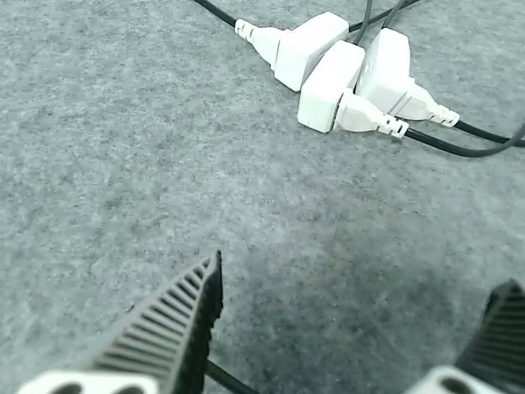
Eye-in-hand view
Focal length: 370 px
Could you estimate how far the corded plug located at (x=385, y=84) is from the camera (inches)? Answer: 7 inches.
